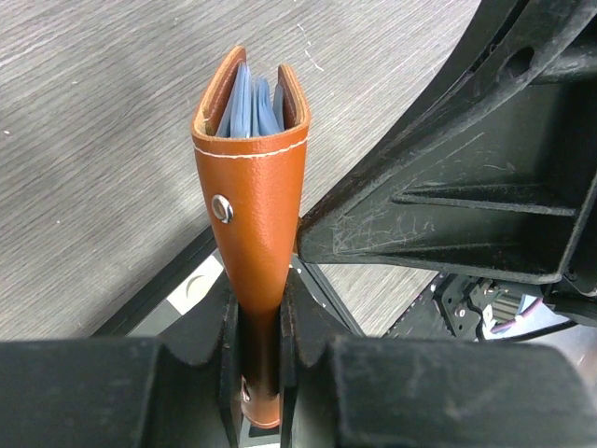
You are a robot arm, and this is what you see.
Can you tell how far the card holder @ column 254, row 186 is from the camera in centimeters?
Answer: 8.3cm
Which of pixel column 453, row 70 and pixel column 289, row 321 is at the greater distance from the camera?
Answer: pixel column 453, row 70
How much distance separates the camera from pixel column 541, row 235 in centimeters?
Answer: 13.0cm
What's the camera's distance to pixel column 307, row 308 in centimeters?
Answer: 10.0cm
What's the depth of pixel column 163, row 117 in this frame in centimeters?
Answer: 24.5cm
